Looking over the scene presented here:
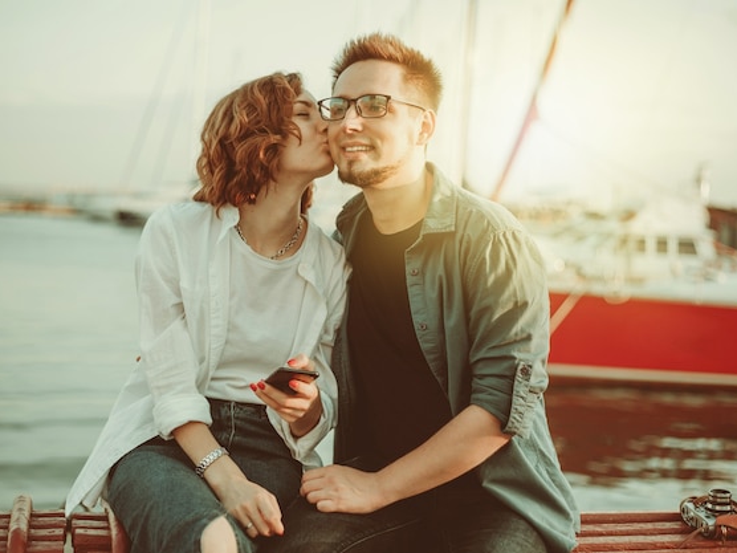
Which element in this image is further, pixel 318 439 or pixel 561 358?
pixel 561 358

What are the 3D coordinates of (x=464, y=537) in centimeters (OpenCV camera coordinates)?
(24, 64, 235)

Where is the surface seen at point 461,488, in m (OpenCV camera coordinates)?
(0.24, 0.55, 2.46)

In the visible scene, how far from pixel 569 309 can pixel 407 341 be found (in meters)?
10.3

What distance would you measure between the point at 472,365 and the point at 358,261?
501mm

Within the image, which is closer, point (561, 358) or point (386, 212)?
point (386, 212)

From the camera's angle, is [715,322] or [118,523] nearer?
[118,523]

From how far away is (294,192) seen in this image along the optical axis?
2.65 m

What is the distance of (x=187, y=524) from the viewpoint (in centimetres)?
206

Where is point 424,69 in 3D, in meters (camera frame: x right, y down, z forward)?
(0.16, -0.60, 2.74)

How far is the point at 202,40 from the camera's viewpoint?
26.9 metres

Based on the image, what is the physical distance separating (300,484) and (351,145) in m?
0.92

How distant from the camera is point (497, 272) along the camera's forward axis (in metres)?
2.38

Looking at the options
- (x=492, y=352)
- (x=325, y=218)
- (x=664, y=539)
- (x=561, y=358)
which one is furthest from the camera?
(x=325, y=218)

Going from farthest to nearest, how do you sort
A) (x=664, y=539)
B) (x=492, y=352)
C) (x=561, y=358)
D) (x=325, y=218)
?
(x=325, y=218) → (x=561, y=358) → (x=664, y=539) → (x=492, y=352)

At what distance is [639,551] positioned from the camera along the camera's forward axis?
8.96 ft

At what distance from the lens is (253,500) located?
2200mm

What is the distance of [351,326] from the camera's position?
2654mm

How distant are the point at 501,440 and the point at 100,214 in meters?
58.1

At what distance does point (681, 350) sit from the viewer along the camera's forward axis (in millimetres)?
13128

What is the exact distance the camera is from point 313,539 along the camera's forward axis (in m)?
2.24

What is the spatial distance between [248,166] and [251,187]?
0.07 metres

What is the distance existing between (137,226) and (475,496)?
4815cm
